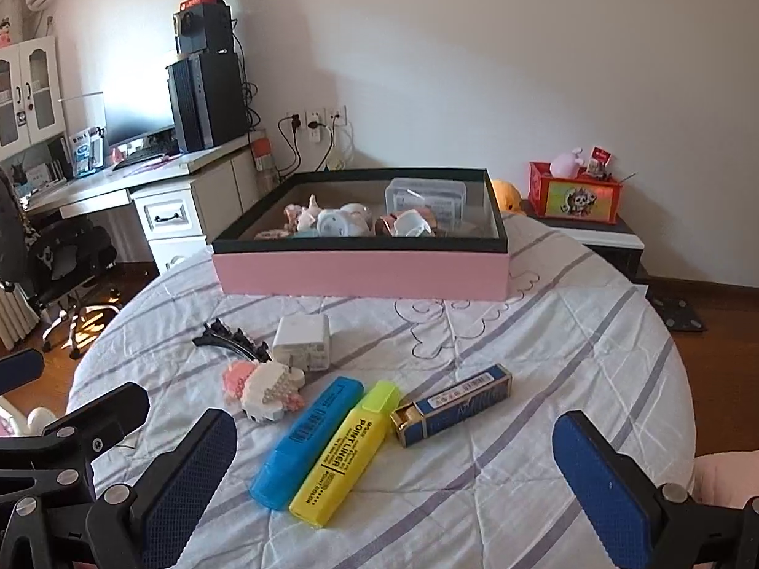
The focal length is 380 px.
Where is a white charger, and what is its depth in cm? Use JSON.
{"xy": [303, 340], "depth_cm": 26.4}
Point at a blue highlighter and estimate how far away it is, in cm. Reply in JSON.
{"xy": [306, 442], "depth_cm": 20.3}
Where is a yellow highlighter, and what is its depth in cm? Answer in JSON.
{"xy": [346, 454], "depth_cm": 19.7}
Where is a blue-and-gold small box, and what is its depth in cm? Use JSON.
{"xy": [451, 405], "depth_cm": 21.7}
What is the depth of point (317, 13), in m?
1.14
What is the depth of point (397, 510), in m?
0.18
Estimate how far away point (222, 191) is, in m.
1.22
